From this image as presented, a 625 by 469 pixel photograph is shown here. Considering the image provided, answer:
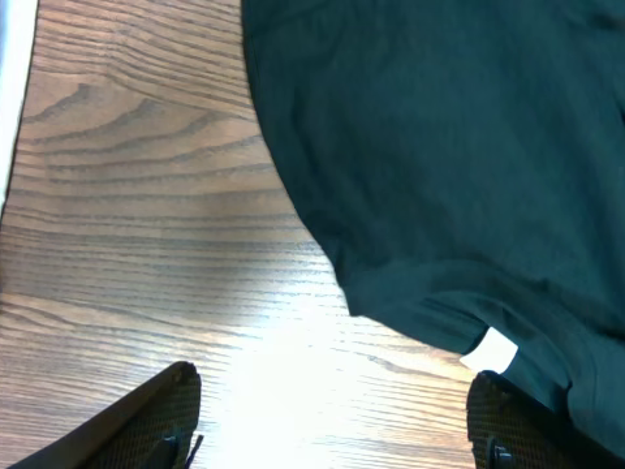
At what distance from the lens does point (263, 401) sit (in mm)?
277

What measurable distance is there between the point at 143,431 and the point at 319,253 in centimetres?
18.0

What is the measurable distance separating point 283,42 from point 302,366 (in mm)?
189

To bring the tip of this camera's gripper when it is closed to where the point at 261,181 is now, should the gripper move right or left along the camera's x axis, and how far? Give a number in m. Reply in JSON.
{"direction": "left", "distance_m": 0.032}

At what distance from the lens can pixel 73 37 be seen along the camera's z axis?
0.674 ft

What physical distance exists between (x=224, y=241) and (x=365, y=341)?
4.25 inches

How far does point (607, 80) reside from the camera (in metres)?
0.216

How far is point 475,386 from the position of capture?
0.090 m

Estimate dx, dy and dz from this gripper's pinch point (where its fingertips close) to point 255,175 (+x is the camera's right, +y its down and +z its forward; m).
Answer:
(-0.035, -0.066, 0.136)

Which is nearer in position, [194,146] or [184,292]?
[194,146]

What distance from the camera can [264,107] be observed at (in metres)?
0.219

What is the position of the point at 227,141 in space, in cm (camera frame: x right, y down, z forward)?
(-4.4, -4.9, 22.4)

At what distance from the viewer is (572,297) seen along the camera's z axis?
26.0 centimetres

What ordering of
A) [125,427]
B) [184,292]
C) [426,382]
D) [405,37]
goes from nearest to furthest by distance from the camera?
[125,427] → [405,37] → [184,292] → [426,382]

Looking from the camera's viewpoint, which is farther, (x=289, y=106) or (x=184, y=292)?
(x=184, y=292)

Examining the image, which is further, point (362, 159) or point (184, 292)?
point (184, 292)

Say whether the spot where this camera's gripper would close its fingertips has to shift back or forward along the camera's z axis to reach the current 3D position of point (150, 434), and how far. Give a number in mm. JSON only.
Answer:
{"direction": "back", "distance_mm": 21}

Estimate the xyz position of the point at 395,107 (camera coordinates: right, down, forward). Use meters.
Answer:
(0.044, -0.067, 0.222)

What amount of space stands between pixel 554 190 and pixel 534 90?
0.060 metres

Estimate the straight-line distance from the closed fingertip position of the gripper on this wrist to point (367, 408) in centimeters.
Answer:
20.9

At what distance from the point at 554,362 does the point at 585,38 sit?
192mm

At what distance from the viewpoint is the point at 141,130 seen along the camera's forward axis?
22.0 cm

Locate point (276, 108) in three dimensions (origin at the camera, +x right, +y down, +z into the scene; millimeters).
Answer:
(-18, -65, 220)

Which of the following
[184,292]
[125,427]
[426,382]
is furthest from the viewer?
[426,382]

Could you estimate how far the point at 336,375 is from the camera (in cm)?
27.4

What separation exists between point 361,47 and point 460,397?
0.234 m

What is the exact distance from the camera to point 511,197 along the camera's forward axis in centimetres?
23.9
